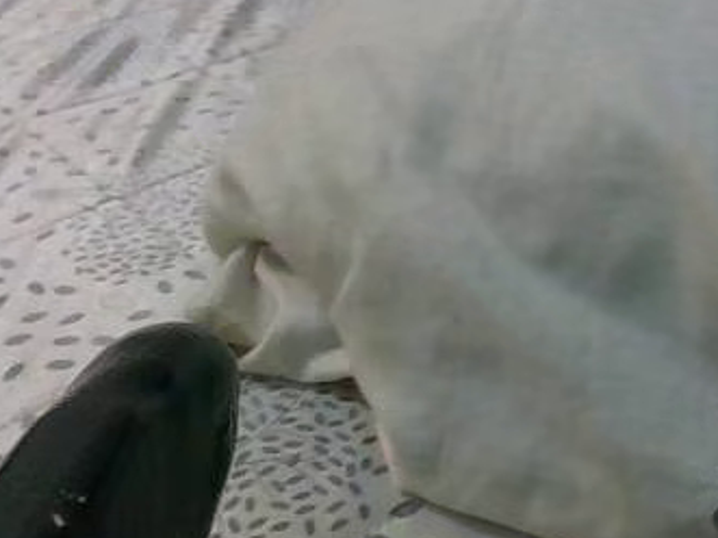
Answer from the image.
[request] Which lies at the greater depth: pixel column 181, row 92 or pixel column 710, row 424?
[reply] pixel column 181, row 92
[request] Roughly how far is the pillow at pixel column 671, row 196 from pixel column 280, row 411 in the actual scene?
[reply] around 141 millimeters
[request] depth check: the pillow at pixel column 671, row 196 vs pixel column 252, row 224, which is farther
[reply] pixel column 252, row 224
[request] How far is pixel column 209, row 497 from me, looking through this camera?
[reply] around 95 millimeters
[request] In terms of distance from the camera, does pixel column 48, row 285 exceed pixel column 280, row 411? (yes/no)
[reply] yes
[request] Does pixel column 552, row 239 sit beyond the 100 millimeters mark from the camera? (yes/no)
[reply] yes
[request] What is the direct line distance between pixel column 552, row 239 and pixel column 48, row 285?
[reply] around 213 millimeters
